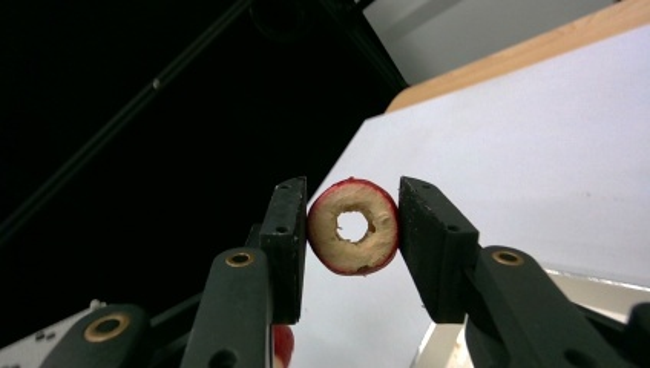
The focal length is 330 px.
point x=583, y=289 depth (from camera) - 16.3 centimetres.
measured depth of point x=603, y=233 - 18.6 centimetres.
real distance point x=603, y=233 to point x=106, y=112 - 120.9 centimetres.
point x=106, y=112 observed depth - 102.7 centimetres.
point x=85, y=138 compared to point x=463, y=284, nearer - Point x=463, y=284.
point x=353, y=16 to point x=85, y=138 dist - 103.8 centimetres.
